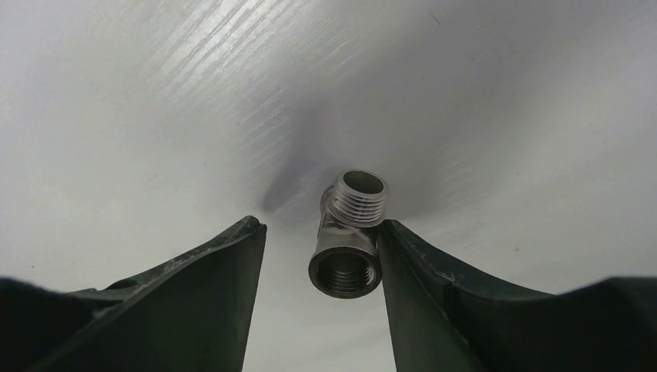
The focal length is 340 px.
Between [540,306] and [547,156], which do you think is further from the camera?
[547,156]

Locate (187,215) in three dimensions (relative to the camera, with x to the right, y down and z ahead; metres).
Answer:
(-0.067, 0.015, 0.161)

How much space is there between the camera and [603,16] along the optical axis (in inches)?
4.10

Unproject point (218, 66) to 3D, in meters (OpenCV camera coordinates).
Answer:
(-0.040, -0.043, 0.122)

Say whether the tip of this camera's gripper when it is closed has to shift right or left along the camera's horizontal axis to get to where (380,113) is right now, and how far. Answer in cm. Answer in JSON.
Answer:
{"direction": "right", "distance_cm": 2.3}

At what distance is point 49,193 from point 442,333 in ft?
0.612

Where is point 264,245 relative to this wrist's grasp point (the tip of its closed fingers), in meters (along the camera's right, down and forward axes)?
(-0.026, 0.010, 0.005)

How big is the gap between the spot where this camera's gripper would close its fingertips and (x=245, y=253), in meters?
0.041

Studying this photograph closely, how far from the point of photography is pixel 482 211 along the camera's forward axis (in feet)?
0.483

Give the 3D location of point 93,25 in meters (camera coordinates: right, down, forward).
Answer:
(-0.085, -0.058, 0.121)

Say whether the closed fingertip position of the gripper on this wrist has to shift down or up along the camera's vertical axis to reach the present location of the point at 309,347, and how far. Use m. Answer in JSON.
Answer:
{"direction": "down", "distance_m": 0.085}

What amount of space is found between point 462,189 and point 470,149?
1.9 cm

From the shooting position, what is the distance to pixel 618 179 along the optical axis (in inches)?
5.29

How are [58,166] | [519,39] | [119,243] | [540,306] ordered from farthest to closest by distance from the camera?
[119,243]
[58,166]
[519,39]
[540,306]

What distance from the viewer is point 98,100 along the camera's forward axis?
0.135 m

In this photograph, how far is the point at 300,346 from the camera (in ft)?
0.691

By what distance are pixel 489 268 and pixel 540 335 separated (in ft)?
0.435

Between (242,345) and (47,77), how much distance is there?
0.130 metres

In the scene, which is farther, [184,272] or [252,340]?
[252,340]

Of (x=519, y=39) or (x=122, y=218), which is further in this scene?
(x=122, y=218)

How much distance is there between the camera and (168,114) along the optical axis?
0.135 m

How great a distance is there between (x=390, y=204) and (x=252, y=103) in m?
0.071

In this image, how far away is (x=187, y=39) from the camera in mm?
119

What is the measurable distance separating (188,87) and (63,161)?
0.251 feet

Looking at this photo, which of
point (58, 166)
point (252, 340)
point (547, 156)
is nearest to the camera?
point (547, 156)

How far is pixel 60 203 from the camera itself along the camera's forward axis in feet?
0.542

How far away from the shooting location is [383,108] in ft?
0.409
